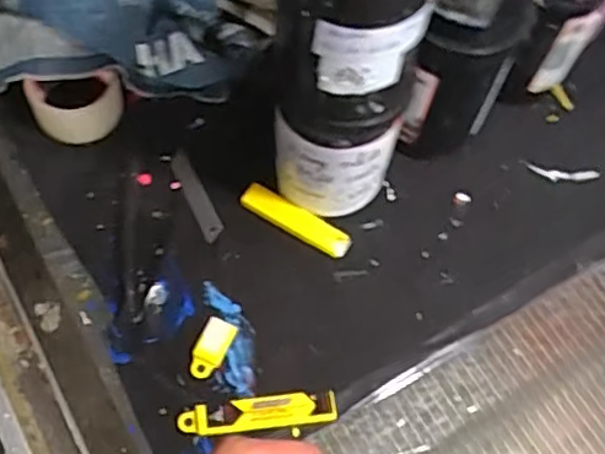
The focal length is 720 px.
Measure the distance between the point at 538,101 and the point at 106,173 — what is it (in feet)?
1.485

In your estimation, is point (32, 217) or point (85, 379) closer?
point (32, 217)

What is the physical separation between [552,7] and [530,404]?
1.165 feet

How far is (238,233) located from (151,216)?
0.084 m

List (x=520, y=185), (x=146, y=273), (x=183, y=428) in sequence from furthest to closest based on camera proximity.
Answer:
(x=520, y=185), (x=146, y=273), (x=183, y=428)

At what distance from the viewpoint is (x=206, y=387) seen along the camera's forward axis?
603 millimetres

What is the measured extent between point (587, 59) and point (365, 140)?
36.7cm

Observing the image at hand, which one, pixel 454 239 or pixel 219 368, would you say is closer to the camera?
pixel 219 368

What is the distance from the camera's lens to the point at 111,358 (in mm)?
611

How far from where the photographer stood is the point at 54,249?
2.126ft

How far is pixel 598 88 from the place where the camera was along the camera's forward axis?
808mm

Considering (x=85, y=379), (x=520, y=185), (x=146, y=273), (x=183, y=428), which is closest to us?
(x=183, y=428)

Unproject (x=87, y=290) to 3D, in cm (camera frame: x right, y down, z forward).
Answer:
(-19.2, 5.6, 63.7)

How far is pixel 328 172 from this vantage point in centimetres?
62.0

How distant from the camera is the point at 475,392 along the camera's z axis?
62.0 centimetres

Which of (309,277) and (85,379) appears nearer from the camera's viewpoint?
(309,277)

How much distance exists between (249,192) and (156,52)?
16.2 cm

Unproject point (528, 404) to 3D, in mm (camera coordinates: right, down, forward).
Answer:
(191, 151, 620)

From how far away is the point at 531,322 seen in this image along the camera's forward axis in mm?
663

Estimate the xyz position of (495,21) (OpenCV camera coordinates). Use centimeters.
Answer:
(15.3, -16.3, 59.6)

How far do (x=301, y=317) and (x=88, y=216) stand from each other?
0.222m

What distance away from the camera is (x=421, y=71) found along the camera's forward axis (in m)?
0.615

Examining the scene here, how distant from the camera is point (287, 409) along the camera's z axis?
593mm
